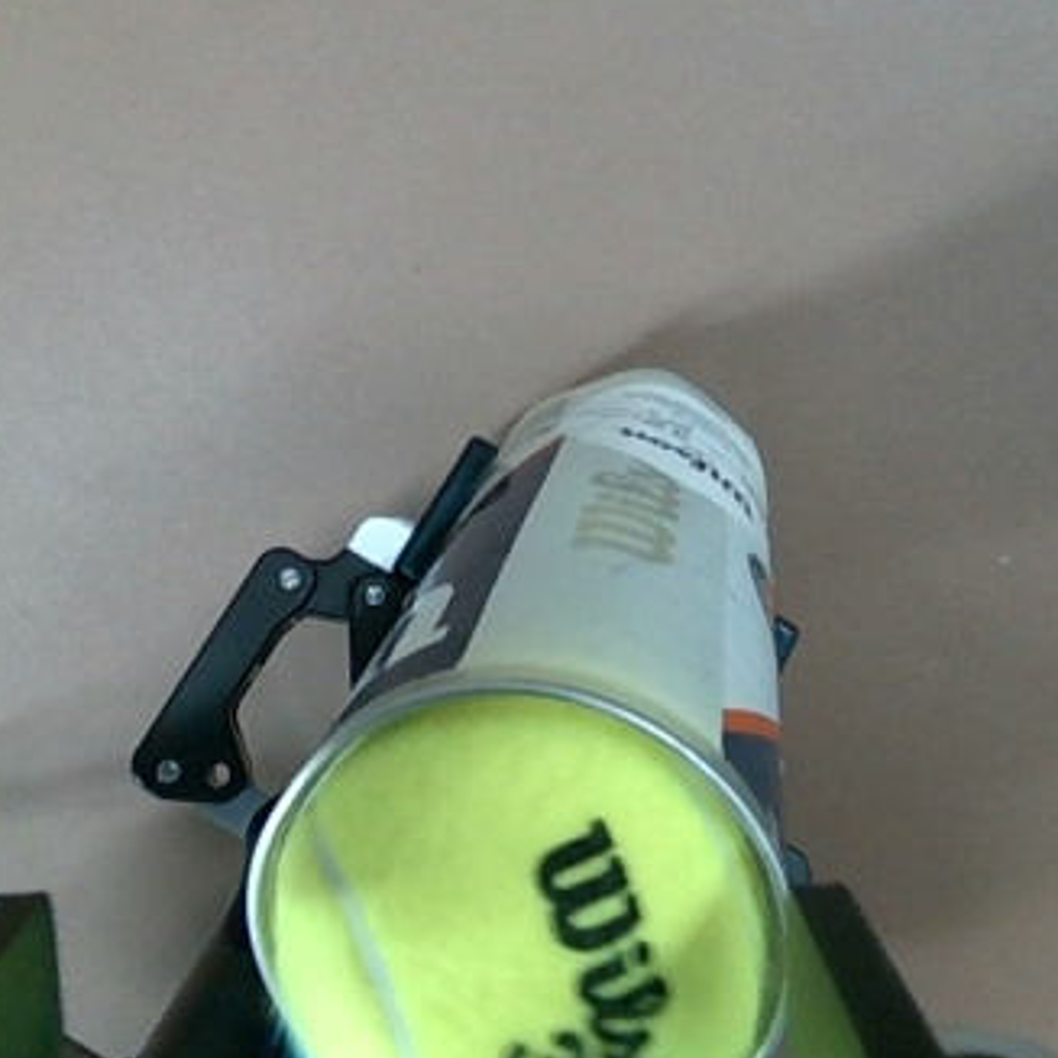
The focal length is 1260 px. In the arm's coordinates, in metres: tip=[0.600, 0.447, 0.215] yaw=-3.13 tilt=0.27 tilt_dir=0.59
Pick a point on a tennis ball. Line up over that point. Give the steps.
Tennis ball: pixel (516, 917)
Going straight down, the gripper lands at: (423, 910)
Error right in the picture ≈ 0.012 m
Error up in the picture ≈ 0.002 m
Picture right, in the arm's axes = (cos(yaw), sin(yaw)) = (cos(-3.13), sin(-3.13)) = (-1.000, -0.012)
Picture up, in the arm's axes = (-sin(yaw), cos(yaw)) = (0.012, -1.000)
Move = error right × picture right + error up × picture up = 0.012 × (-1.000, -0.012) + 0.002 × (0.012, -1.000) = (-0.012, -0.002) m
Target = tip + move = (0.600, 0.447) + (-0.012, -0.002) = (0.588, 0.445) m
Distance to move = √((-0.012)² + (-0.002)²) = 0.012 m
Lined up already (within 0.02 m)? 0.012 < 0.02, so yes
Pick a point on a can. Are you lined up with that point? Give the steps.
Can: pixel (603, 577)
Going straight down, the gripper lands at: (423, 910)
Error right in the picture ≈ 0.016 m
Error up in the picture ≈ 0.031 m
Picture right, in the arm's axes = (cos(yaw), sin(yaw)) = (cos(-3.13), sin(-3.13)) = (-1.000, -0.012)
Picture up, in the arm's axes = (-sin(yaw), cos(yaw)) = (0.012, -1.000)
Move = error right × picture right + error up × picture up = 0.016 × (-1.000, -0.012) + 0.031 × (0.012, -1.000) = (-0.016, -0.031) m
Target = tip + move = (0.600, 0.447) + (-0.016, -0.031) = (0.584, 0.416) m
Distance to move = √((-0.016)² + (-0.031)²) = 0.035 m
Lined up (within 0.02 m)? 0.035 ≥ 0.02, so no
